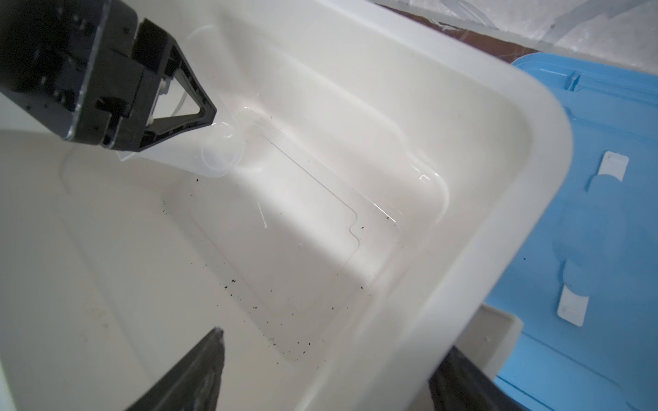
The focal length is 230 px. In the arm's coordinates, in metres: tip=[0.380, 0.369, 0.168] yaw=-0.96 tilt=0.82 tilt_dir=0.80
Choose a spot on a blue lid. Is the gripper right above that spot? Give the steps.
Blue lid: pixel (590, 247)
Going straight down, the gripper lands at: (346, 312)
Error right in the image ≈ 0.225 m
Error up in the image ≈ 0.054 m
Image right, in the arm's axes = (cos(yaw), sin(yaw)) = (cos(-0.96), sin(-0.96)) = (0.574, -0.819)
Image up, in the arm's axes = (-sin(yaw), cos(yaw)) = (0.819, 0.574)
Move = error right * image right + error up * image up = 0.225 * (0.574, -0.819) + 0.054 * (0.819, 0.574) = (0.173, -0.153) m
Goal = tip + move = (0.380, 0.369) + (0.173, -0.153) = (0.553, 0.216) m
Distance to move = sqrt(0.173^2 + (-0.153)^2) = 0.231 m
Lined up (within 0.02 m)? 0.231 >= 0.02, so no
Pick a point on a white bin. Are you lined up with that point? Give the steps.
White bin: pixel (341, 253)
Going straight down, the gripper lands at: (346, 312)
Error right in the image ≈ -0.003 m
Error up in the image ≈ 0.056 m
Image right, in the arm's axes = (cos(yaw), sin(yaw)) = (cos(-0.96), sin(-0.96)) = (0.574, -0.819)
Image up, in the arm's axes = (-sin(yaw), cos(yaw)) = (0.819, 0.574)
Move = error right * image right + error up * image up = -0.003 * (0.574, -0.819) + 0.056 * (0.819, 0.574) = (0.044, 0.035) m
Goal = tip + move = (0.380, 0.369) + (0.044, 0.035) = (0.424, 0.404) m
Distance to move = sqrt(0.044^2 + 0.035^2) = 0.056 m
Lined up (within 0.02 m)? 0.056 >= 0.02, so no
